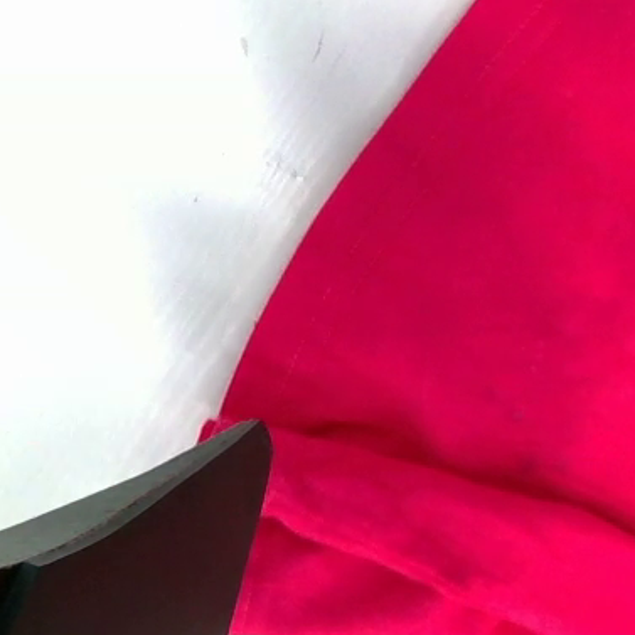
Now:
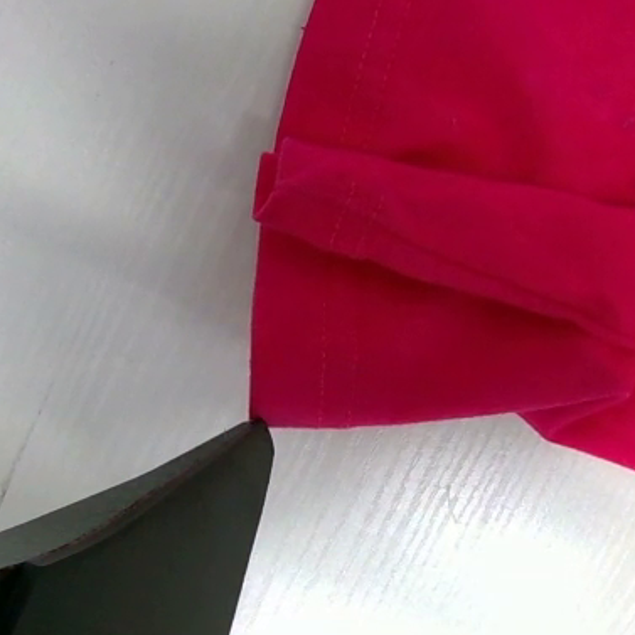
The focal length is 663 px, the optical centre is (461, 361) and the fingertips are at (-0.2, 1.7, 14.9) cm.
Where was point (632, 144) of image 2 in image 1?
[516, 434]
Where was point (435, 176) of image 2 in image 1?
[338, 452]
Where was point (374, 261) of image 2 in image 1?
[277, 520]
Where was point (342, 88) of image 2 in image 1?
[279, 371]
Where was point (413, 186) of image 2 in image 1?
[317, 461]
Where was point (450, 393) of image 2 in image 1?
[331, 620]
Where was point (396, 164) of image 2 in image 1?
[311, 439]
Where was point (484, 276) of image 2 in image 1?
[367, 536]
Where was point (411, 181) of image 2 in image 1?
[316, 457]
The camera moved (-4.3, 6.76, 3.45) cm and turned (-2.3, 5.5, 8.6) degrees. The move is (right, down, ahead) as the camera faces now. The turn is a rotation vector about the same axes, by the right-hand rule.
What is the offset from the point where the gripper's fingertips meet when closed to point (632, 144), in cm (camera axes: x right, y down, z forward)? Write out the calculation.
In image 1: (516, 434)
Lens distortion: small
With the camera's turn undone = (516, 434) rotated by (2.3, -5.5, -8.6) degrees = (461, 403)
Parallax in y = 403 - 144 = 259 px
Pixels from centre = 403 - 361 = 42 px
Depth = (focal length * move down - pixels from centre * move ahead) / parallax = (663 * 6.76 - 42 * 3.45) / 259 = (4481.88 - 144.9) / 259 = 4336.98 / 259 = 16.7 cm
Right of the camera = (x - centre x) * depth / focal length = (632 - 461) * 16.7 / 663 = 4.3 cm
Down from the camera = (y - centre y) * depth / focal length = (144 - 361) * 16.7 / 663 = -5.5 cm
From the fingertips = (right, down, depth) - fingertips = (4.3, -5.5, 16.7) - (-0.2, 1.7, 14.9) = (4.5, -7.2, 1.8) cm
Between the fingers? no
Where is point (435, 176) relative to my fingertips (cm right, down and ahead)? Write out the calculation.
In image 1: (338, 452)
Lens distortion: small
With the camera's turn undone = (338, 452) rotated by (2.3, -5.5, -8.6) degrees = (285, 449)
Parallax in y = 449 - 176 = 273 px
Pixels from centre = 449 - 361 = 88 px
Depth = (focal length * move down - pixels from centre * move ahead) / parallax = (663 * 6.76 - 88 * 3.45) / 273 = (4481.88 - 303.6) / 273 = 4178.28 / 273 = 15.3 cm
Right of the camera = (x - centre x) * depth / focal length = (435 - 461) * 15.3 / 663 = -0.6 cm
Down from the camera = (y - centre y) * depth / focal length = (176 - 361) * 15.3 / 663 = -4.3 cm
From the fingertips = (right, down, depth) - fingertips = (-0.6, -4.3, 15.3) - (-0.2, 1.7, 14.9) = (-0.4, -6.0, 0.4) cm
Between the fingers? no
